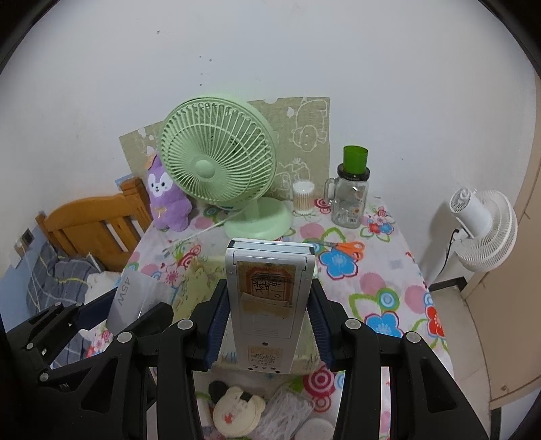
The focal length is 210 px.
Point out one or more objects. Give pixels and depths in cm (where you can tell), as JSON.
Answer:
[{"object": "yellow box", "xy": [200, 284], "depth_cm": 32.6}, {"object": "charger", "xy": [132, 298], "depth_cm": 12.1}, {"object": "white fan", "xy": [484, 227]}]

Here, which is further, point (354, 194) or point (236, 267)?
point (354, 194)

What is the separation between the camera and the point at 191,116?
10.31 inches

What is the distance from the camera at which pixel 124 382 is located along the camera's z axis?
4.1 cm

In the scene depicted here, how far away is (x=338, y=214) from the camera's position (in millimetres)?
462

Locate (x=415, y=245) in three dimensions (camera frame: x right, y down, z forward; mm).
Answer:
(607, 57, 710)

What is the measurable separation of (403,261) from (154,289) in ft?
1.468

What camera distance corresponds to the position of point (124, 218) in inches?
25.06

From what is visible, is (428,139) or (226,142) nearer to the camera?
(226,142)

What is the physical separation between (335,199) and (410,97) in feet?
1.208

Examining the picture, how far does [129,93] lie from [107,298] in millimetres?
561

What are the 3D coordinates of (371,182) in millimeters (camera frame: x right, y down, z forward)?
(305, -145, 553)

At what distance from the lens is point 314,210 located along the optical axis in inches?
21.40

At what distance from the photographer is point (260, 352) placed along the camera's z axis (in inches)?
5.23

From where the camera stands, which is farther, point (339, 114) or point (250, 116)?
point (339, 114)

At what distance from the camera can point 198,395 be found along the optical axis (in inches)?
9.22

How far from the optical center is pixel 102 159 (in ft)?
1.652

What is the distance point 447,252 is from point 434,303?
28.08 inches
